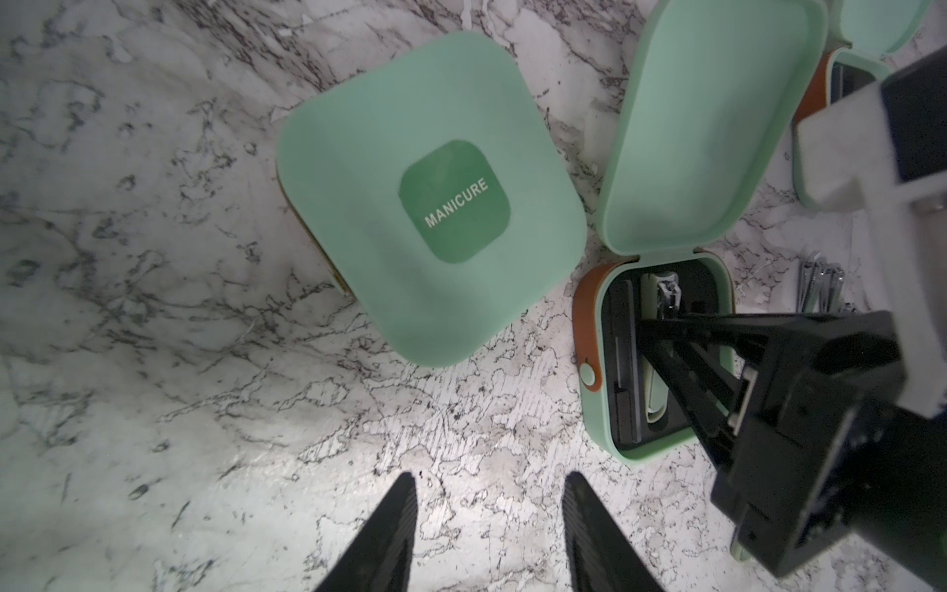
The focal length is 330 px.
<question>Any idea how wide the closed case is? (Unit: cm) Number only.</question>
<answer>10.1</answer>
